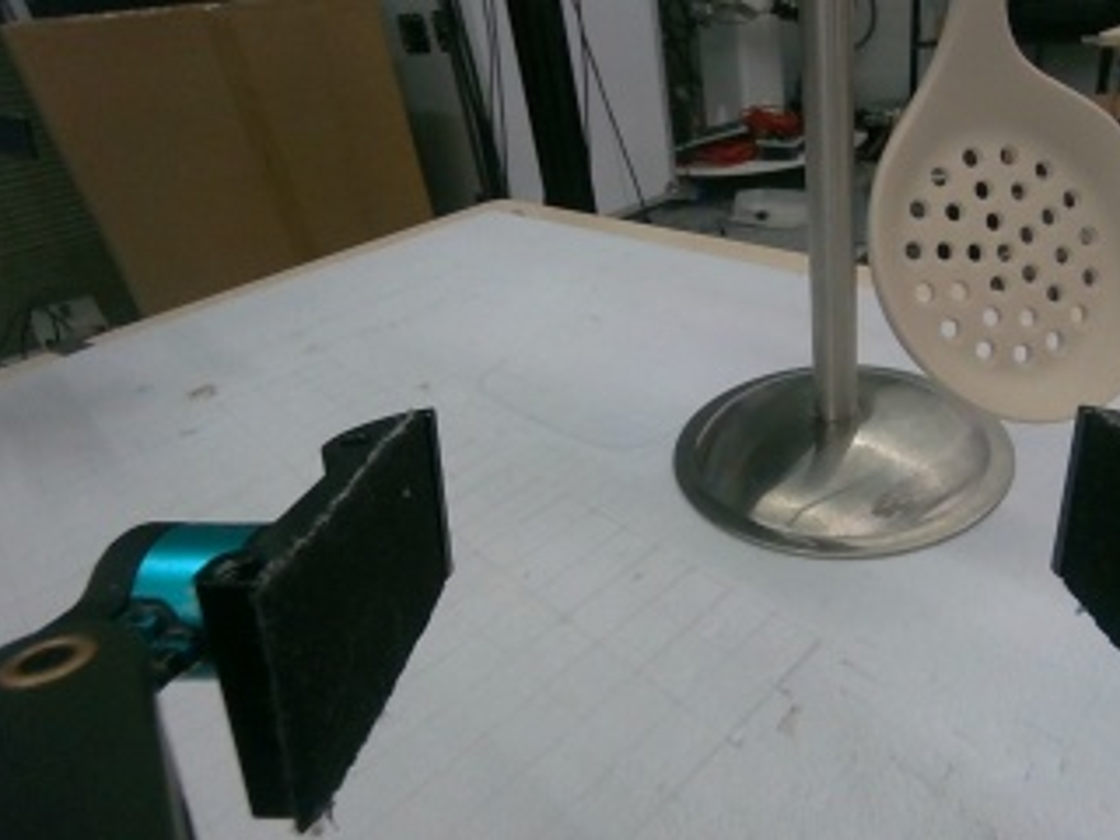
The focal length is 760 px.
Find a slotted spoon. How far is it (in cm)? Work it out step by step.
Position in the image: (1020, 225)
Opposite edges: (894, 332), (1116, 123)
Size in pixels = sqrt((1116 - 894)^2 + (332 - 123)^2) = 305 px
Physical size: about 8.3 cm
Distance = focal length * physical size / size in pixels = 760 * 8.3 / 305 = 20.7 cm
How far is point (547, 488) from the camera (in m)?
0.343
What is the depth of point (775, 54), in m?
3.052
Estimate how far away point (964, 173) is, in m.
0.221
